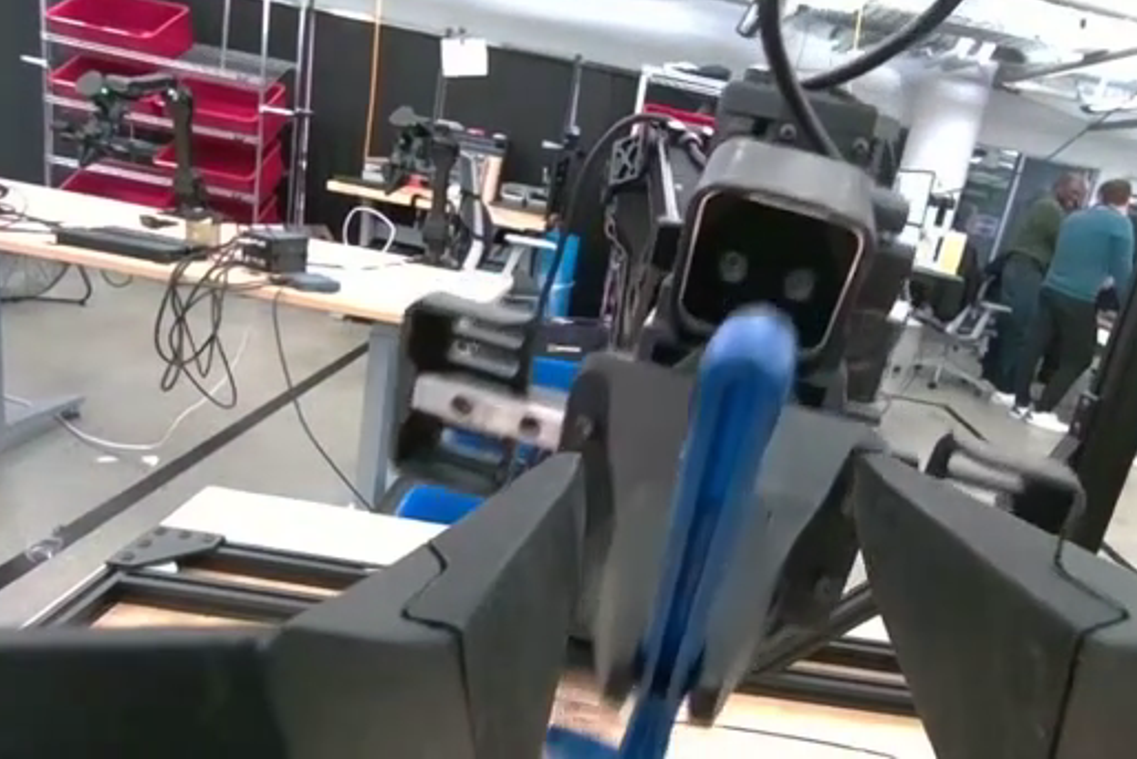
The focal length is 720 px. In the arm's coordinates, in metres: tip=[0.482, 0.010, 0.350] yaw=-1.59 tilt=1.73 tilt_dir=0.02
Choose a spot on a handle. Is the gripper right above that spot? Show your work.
Handle: pixel (720, 472)
Going straight down, the gripper lands at: (684, 663)
Gap right in the picture ≈ -0.005 m, after correcting for the viewing angle (in raw pixels, the point is right of the landing spot)
Gap up in the picture ≈ -0.020 m, after correcting for the viewing angle (in raw pixels, the point is above the landing spot)
Picture right, in the arm's axes = (cos(yaw), sin(yaw)) = (cos(-1.59), sin(-1.59)) = (-0.019, -1.000)
Picture up, in the arm's axes = (-sin(yaw), cos(yaw)) = (1.000, -0.019)
Move = gap right × picture right + gap up × picture up = -0.005 × (-0.019, -1.000) + (-0.020) × (1.000, -0.019) = (-0.020, 0.005) m
Goal = tip + move = (0.482, 0.010) + (-0.020, 0.005) = (0.462, 0.015) m
Length of the move = √((-0.020)² + 0.005²) = 0.021 m
Lined up (within 0.02 m)? 0.021 ≥ 0.02, so no
